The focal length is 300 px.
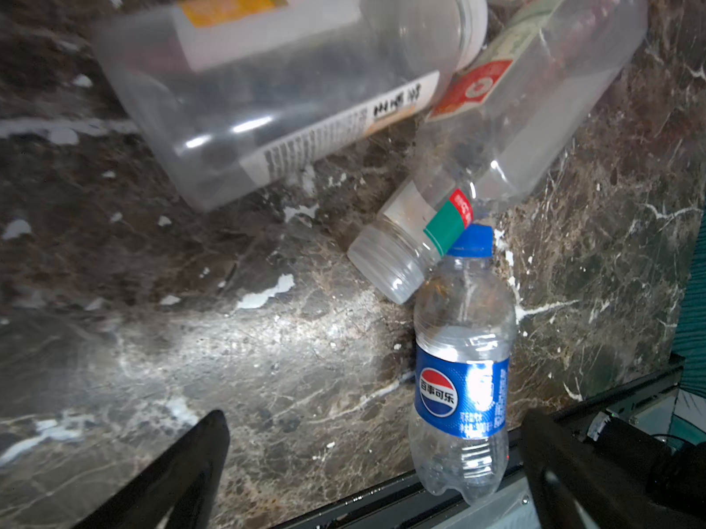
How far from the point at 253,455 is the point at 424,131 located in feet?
0.631

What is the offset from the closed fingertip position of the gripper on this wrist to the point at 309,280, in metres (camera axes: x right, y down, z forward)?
(-0.030, -0.040, 0.072)

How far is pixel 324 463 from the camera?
0.195m

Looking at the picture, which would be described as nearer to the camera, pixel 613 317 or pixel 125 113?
pixel 125 113

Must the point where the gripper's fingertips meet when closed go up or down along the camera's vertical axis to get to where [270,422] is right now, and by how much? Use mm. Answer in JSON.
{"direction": "down", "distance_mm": 35}

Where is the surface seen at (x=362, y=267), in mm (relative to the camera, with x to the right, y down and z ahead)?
(5, 1, 151)

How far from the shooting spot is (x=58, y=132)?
0.382 ft

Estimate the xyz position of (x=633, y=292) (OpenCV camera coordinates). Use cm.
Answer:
(35.4, 3.3, 35.1)

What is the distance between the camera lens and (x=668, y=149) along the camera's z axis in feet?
1.082

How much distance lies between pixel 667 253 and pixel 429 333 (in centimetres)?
44.0

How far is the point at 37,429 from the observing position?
13.0 centimetres

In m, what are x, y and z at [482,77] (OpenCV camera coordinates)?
(0.063, -0.085, 0.138)

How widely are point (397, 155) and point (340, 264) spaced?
7.1 centimetres

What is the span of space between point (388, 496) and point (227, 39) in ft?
0.884

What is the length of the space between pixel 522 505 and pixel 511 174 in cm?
34.3

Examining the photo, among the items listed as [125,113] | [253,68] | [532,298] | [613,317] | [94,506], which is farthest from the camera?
[613,317]

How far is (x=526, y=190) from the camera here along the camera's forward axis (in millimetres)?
146

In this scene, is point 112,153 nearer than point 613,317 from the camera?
Yes

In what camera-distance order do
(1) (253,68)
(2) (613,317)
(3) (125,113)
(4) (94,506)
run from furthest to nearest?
(2) (613,317)
(4) (94,506)
(3) (125,113)
(1) (253,68)

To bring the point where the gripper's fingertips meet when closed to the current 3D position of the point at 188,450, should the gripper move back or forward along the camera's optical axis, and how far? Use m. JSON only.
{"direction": "back", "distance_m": 0.017}

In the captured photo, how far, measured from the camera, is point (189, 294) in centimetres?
14.4

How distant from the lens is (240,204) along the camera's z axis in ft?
0.479

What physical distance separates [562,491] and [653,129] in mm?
413

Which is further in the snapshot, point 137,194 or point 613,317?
point 613,317

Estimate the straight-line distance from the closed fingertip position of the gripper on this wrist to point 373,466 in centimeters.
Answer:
14.5

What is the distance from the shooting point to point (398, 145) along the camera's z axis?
0.579 ft

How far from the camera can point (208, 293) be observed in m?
0.148
